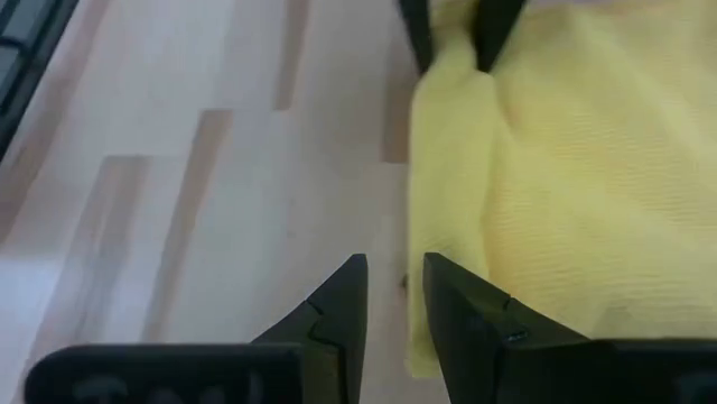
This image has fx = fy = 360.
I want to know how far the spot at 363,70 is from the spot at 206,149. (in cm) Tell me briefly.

Going straight from the spot at 363,70 to the spot at 206,149 covers 8.6 cm.

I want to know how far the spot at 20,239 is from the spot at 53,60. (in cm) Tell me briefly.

Going straight from the spot at 20,239 to the spot at 53,60 covers 11.4 cm.

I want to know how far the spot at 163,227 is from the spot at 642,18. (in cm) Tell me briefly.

Going straight from the spot at 163,227 to the spot at 642,18 covers 23.5 cm.

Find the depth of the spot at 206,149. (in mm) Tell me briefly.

The spot at 206,149 has a depth from the camera of 174 mm.

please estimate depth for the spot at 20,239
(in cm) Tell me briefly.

Relative to the camera, the spot at 20,239 sits at a depth of 16.9 cm.

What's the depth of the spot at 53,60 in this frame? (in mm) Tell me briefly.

From where the picture was taken, the spot at 53,60 is about 213 mm away.

